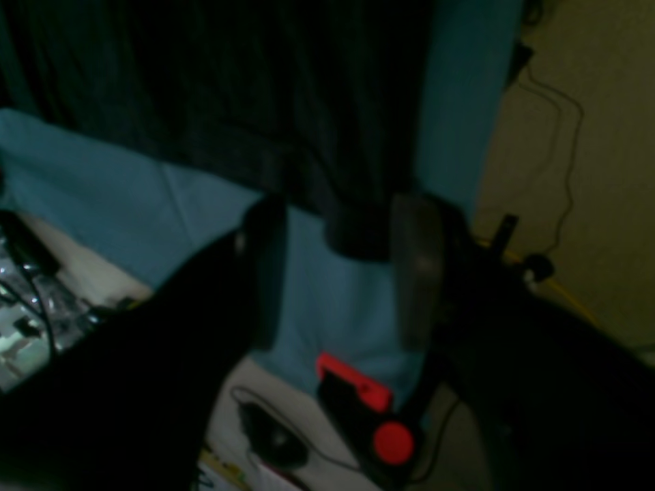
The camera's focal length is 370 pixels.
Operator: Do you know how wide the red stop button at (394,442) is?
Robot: 2.5 centimetres.
